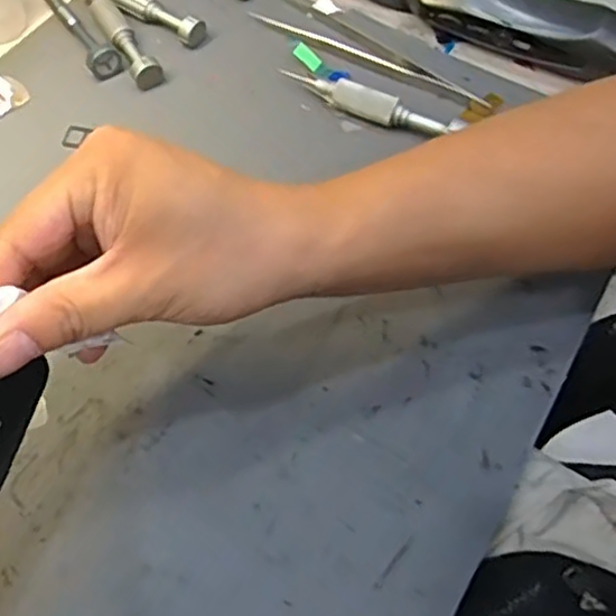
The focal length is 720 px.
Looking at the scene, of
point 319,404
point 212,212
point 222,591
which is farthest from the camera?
point 319,404

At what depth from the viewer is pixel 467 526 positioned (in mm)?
297

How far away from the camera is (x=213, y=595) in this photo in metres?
0.28

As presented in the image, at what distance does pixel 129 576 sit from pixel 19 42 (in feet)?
1.03

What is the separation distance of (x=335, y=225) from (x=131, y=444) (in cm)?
13.3

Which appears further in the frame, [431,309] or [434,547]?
[431,309]

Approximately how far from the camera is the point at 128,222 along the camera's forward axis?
0.21 metres

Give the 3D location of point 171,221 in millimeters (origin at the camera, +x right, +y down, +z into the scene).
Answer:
(-42, -27, 216)

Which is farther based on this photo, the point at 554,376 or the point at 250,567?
the point at 554,376

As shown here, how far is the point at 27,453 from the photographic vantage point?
294 mm

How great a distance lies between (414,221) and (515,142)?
0.05 m

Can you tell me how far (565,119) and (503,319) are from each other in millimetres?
100

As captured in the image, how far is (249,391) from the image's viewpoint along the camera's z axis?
1.034 ft

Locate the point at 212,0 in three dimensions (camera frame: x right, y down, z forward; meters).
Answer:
(-0.060, -0.196, 0.439)

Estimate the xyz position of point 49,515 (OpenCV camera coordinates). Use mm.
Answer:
(-102, 81, 284)

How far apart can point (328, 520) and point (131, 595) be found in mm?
79

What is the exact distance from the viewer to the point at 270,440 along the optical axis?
306mm

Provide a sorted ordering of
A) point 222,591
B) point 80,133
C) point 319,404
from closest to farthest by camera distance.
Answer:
point 222,591, point 319,404, point 80,133

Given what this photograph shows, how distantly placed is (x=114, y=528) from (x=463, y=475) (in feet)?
0.45

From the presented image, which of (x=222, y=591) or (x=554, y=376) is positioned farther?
(x=554, y=376)

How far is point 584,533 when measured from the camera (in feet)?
1.70

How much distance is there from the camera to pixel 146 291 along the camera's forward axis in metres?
0.22

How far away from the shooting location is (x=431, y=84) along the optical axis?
1.325 ft
